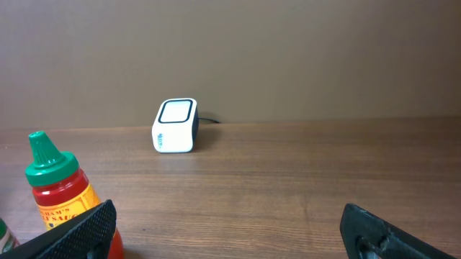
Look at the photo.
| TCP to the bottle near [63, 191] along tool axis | 0.09 m |
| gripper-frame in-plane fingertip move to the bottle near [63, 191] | left: 0.15 m and down: 0.07 m |
